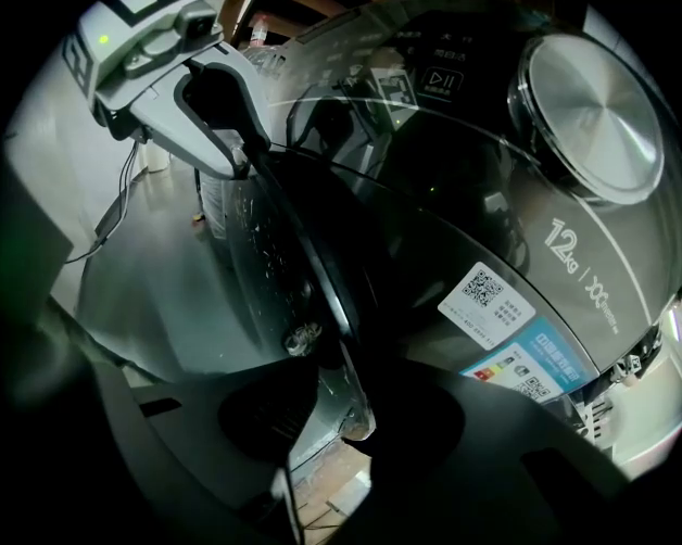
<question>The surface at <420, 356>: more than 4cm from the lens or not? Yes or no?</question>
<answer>Yes</answer>
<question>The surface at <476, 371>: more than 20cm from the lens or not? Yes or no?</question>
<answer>No</answer>
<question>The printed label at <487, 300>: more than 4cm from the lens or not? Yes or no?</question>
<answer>Yes</answer>
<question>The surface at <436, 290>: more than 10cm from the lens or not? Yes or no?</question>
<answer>No</answer>
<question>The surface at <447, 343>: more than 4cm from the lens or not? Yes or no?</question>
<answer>Yes</answer>
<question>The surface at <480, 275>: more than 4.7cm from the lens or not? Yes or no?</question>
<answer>Yes</answer>
